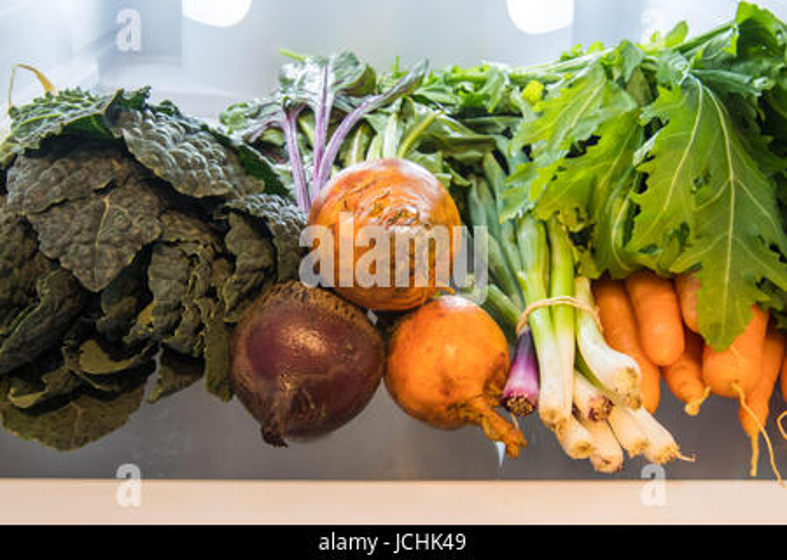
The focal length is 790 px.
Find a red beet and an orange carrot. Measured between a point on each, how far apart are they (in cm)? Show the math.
Red beet: at (305, 361), depth ≈ 36.1 cm
Orange carrot: at (626, 335), depth ≈ 41.9 cm
Difference across the image ≈ 16.4 cm
Depth difference = 41.9 - 36.1 = 5.8 cm
Total distance = sqrt(difference across the image^2 + depth difference^2) = sqrt(16.4^2 + 5.8^2) = 17.4 cm
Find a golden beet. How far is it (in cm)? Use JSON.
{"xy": [452, 368], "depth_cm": 37.5}
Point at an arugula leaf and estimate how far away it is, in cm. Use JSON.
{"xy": [598, 193], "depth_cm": 42.2}
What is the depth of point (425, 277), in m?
0.377
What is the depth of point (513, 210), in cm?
43.8
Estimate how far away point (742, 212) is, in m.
0.390
